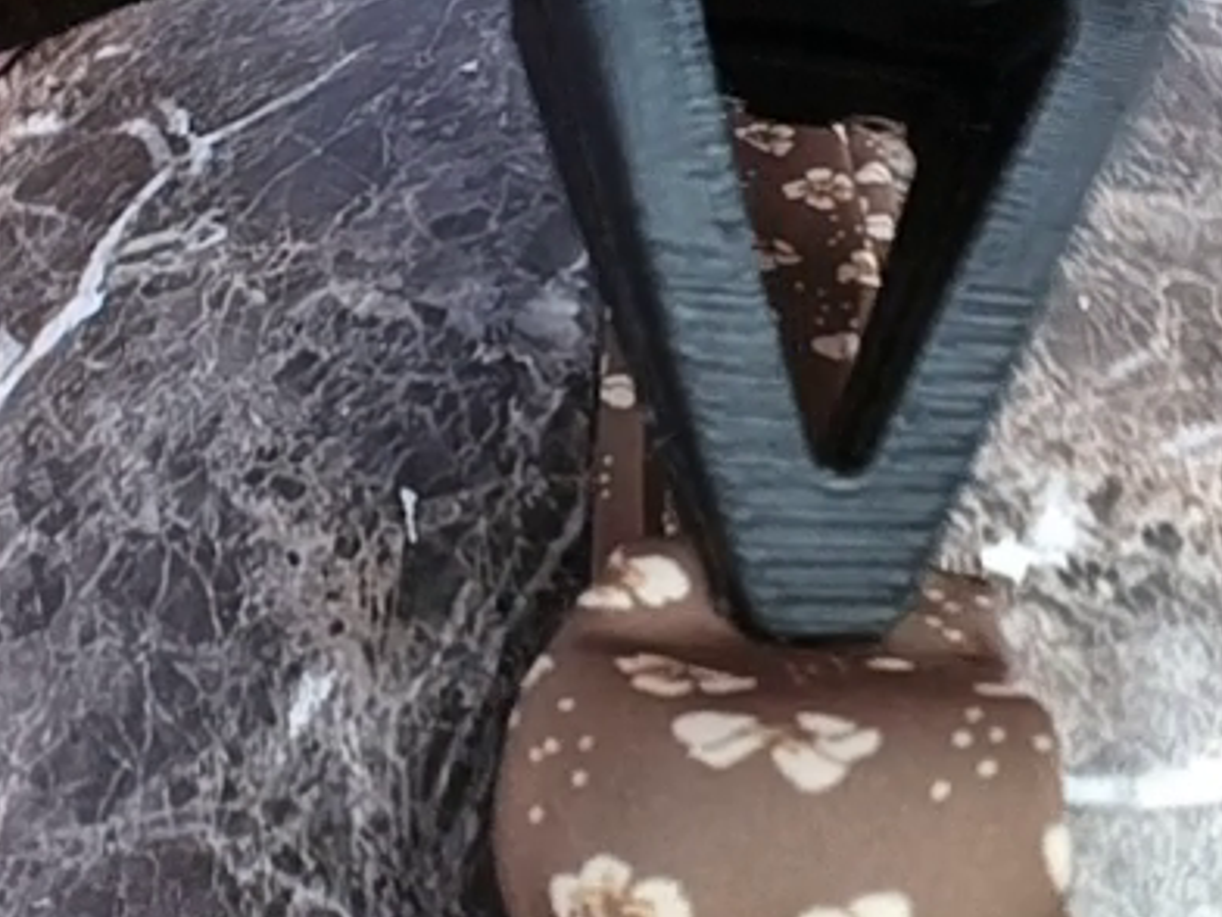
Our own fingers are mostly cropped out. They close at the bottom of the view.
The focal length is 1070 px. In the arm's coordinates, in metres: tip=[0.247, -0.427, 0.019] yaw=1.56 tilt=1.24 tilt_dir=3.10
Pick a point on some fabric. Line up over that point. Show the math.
Fabric: at (777, 856)
Going straight down, the gripper lands at: (800, 884)
Offset right in the image ≈ -0.004 m
Offset up in the image ≈ -0.007 m (as if seen from straight overhead; perspective puts the point's pixel above the landing spot)
Image right, in the arm's axes = (cos(yaw), sin(yaw)) = (cos(1.56), sin(1.56)) = (0.011, 1.000)
Image up, in the arm's axes = (-sin(yaw), cos(yaw)) = (-1.000, 0.011)
Move = offset right · image right + offset up · image up = -0.004 · (0.011, 1.000) + (-0.007) · (-1.000, 0.011) = (0.007, -0.004) m
Target = tip + move = (0.247, -0.427) + (0.007, -0.004) = (0.254, -0.431) m
Length of the move = √(0.007² + (-0.004)²) = 0.008 m
Lined up to begin with (within 0.02 m)? 0.008 < 0.02, so yes
